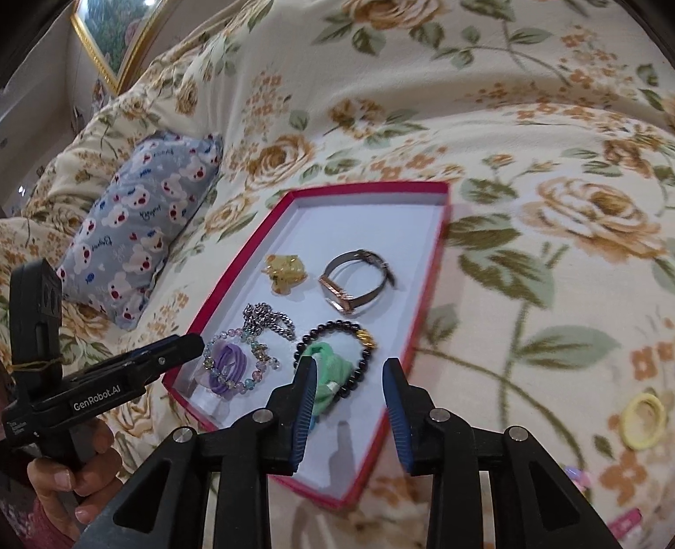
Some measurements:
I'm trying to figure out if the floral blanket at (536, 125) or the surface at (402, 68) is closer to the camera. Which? the floral blanket at (536, 125)
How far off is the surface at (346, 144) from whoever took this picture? about 442 mm
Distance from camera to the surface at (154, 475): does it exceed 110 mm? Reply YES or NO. NO
